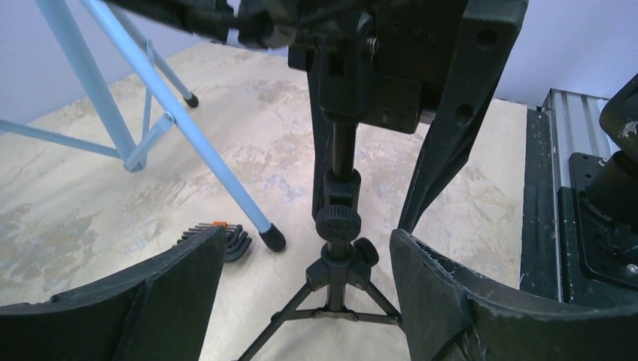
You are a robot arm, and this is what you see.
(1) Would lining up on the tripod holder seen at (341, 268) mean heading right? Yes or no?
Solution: Yes
